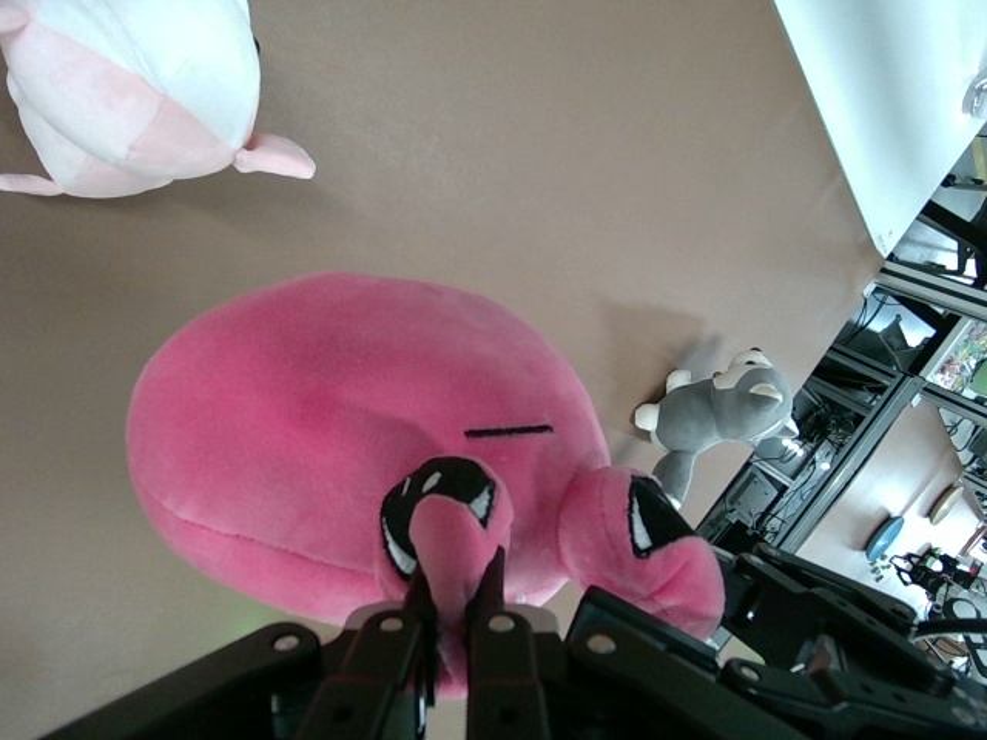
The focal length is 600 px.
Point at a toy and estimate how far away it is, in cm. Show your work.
Location: (742, 404)
Endpoints: (659, 449), (781, 376)
Span in the image = √((781 − 659)² + (449 − 376)²) = 142 px
Real span ≈ 19.2 cm
Depth = focal length × real span / span in the image = 600 × 19.2 / 142 = 81.1 cm
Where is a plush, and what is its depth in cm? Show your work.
Location: (341, 432)
Endpoints: (162, 348), (721, 616)
Span in the image = √((721 − 162)² + (616 − 348)²) = 620 px
Real span ≈ 19.4 cm
Depth = focal length × real span / span in the image = 600 × 19.4 / 620 = 18.8 cm
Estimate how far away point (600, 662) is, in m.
0.104
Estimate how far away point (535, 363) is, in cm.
20.5
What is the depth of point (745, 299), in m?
0.893
